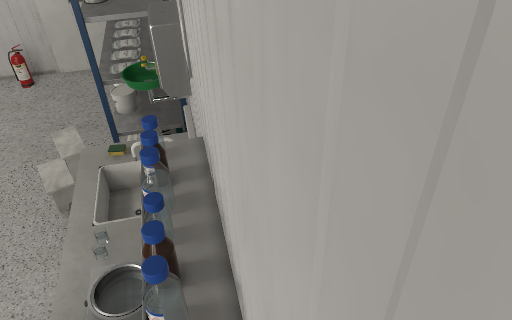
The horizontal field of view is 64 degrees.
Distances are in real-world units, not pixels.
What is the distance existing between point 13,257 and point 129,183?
4.203ft

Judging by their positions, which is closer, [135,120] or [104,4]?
[104,4]

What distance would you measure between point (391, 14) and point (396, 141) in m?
0.031

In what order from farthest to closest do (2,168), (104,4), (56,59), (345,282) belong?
(56,59), (2,168), (104,4), (345,282)

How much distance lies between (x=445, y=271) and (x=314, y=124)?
8.4 centimetres

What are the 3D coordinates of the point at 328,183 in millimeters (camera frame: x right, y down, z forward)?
(28, 9, 160)

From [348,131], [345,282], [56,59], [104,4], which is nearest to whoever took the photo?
[348,131]

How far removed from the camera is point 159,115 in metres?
3.221

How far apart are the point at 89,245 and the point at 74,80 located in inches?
150.39

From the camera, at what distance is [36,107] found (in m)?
4.605

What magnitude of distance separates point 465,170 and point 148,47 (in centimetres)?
335.6

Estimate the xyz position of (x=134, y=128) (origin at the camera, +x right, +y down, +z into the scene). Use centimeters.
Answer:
(-91.5, -23.7, 309.0)

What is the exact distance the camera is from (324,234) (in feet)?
0.584

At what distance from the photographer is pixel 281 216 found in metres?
0.268

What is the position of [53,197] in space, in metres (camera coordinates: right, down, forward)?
(-1.572, 0.291, 3.187)

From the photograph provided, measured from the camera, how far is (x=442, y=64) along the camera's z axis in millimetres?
81

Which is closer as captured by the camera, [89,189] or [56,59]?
[89,189]

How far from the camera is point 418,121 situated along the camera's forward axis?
0.303 ft

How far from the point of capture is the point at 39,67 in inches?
204.11

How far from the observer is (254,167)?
0.336 metres

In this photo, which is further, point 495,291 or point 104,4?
point 104,4

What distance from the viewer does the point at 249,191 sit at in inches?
16.12

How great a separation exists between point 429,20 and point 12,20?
5.745m
